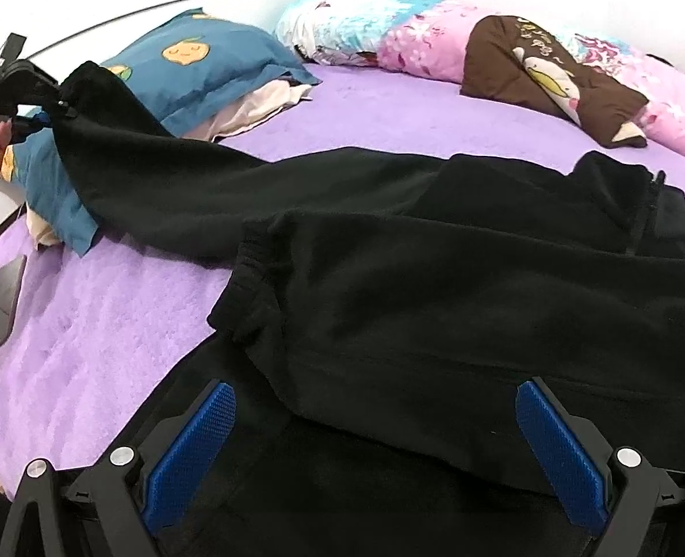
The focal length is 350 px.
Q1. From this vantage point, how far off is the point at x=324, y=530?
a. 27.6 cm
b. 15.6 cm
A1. b

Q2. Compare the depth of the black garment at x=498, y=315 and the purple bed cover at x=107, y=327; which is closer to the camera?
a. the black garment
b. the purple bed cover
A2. a

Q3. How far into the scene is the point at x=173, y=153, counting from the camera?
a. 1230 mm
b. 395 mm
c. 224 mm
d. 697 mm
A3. b

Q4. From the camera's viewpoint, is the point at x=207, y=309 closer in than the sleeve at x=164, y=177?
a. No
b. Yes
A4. b

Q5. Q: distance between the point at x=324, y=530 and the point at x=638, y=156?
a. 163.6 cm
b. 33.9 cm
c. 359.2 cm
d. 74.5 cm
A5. d

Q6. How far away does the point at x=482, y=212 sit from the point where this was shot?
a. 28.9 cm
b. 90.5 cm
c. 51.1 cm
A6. a

